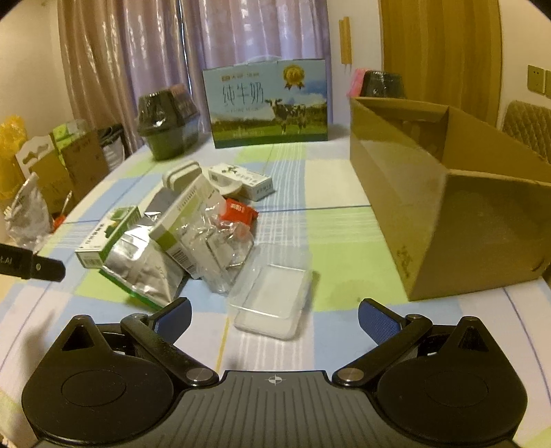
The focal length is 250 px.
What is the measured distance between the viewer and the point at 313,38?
3.593 ft

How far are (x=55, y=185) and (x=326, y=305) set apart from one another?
1.302 m

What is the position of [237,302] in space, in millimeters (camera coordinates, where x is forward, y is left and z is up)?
(237, 34, -60)

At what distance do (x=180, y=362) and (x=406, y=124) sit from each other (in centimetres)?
49.8

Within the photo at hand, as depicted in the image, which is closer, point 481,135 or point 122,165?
point 481,135

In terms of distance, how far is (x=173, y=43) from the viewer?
1101 millimetres

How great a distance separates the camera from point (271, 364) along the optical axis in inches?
7.18

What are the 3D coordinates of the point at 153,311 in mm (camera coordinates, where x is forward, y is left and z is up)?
(230, 120, -73)

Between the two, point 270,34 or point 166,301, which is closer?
point 166,301

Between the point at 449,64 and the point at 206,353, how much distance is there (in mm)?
938

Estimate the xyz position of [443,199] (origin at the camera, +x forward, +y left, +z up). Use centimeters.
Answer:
(14.6, -11.5, 2.6)

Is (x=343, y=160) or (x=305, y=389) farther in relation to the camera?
(x=343, y=160)

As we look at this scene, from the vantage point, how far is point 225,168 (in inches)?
16.79

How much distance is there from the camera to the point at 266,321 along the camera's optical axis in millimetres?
216

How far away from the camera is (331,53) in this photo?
1.139 m

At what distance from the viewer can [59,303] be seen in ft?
0.780

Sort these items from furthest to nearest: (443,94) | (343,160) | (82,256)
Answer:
(443,94) → (343,160) → (82,256)

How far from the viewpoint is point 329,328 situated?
20.4 cm

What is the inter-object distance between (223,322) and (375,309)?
0.495ft

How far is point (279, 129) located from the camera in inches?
21.92

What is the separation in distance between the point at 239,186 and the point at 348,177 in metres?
0.186

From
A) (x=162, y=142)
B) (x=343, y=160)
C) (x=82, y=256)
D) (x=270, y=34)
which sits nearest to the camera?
(x=82, y=256)

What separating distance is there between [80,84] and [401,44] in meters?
1.980
